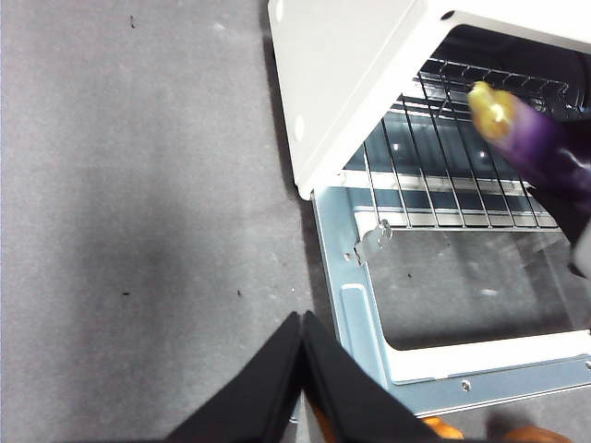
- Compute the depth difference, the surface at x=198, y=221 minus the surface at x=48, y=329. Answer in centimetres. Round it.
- Behind the surface at x=48, y=329, at a greater camera distance, sits the surface at x=198, y=221, by 6 cm.
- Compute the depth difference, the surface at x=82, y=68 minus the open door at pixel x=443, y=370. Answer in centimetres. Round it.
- Behind the open door at pixel x=443, y=370, at a greater camera distance, sits the surface at x=82, y=68, by 6 cm.
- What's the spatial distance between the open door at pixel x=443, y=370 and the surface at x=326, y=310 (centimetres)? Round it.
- As the crow flies, the open door at pixel x=443, y=370 to the surface at x=326, y=310 is 9 cm.
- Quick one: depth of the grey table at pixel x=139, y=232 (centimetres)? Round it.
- Looking through the camera, the grey table at pixel x=139, y=232 is about 30 cm away.
